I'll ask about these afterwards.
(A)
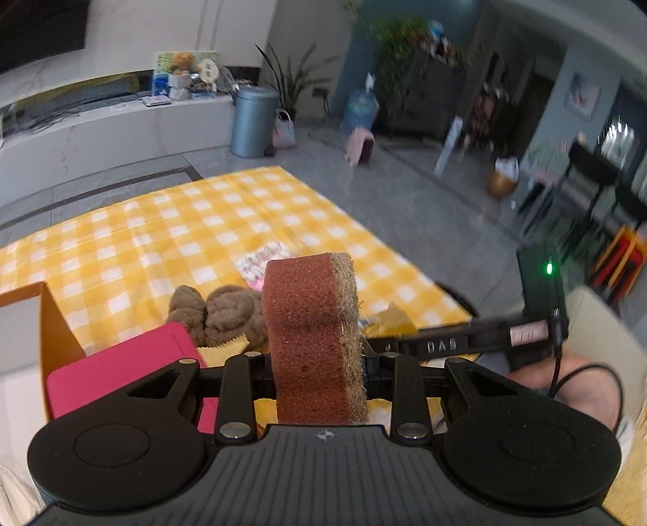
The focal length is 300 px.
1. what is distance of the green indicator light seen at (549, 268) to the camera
17 cm
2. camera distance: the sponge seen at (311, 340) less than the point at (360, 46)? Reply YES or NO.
YES
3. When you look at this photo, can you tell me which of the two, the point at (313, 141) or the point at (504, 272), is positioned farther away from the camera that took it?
the point at (313, 141)
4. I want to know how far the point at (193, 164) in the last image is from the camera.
142 cm
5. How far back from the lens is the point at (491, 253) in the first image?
151 cm
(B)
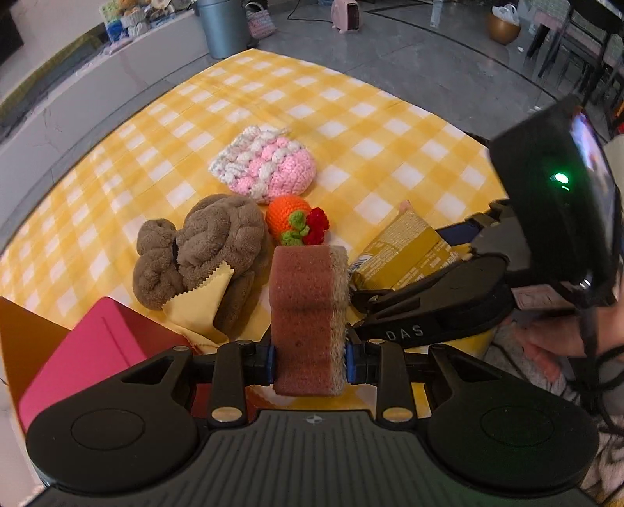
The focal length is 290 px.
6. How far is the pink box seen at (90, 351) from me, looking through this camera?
10 cm
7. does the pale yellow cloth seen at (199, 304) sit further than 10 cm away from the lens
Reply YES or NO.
YES
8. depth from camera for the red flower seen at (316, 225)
24 cm
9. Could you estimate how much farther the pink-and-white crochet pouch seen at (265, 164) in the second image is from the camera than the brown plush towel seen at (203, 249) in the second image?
6 cm
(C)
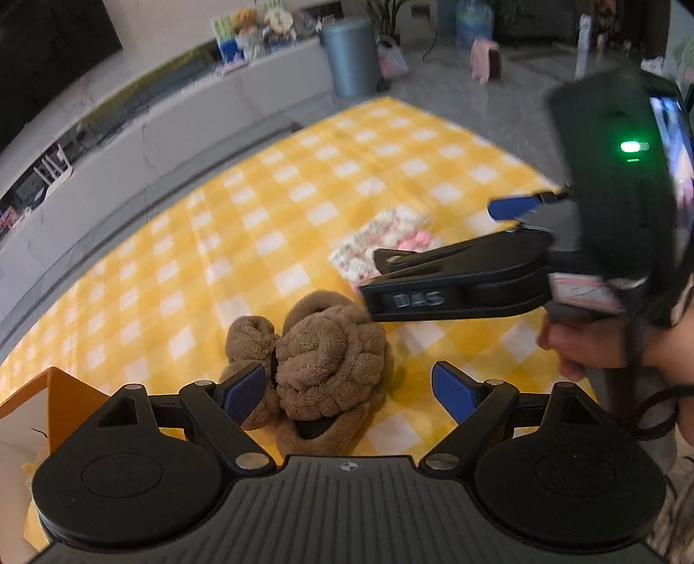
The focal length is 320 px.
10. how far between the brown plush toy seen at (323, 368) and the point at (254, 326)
7 cm
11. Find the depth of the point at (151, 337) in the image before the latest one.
12 cm
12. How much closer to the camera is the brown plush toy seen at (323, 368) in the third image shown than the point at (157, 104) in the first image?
105 cm
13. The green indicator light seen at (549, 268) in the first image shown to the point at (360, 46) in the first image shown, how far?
263 cm
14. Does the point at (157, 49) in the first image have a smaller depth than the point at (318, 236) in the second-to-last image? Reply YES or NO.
NO
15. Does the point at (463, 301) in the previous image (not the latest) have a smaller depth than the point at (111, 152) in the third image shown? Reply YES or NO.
YES
